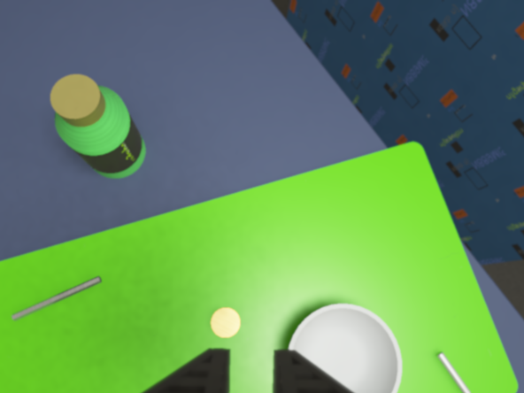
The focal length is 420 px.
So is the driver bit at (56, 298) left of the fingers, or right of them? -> left
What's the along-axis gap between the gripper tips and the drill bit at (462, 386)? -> 195 mm
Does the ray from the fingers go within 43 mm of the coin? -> no
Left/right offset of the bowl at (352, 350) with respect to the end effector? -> 78 mm right
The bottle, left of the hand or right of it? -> left
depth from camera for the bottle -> 276 mm
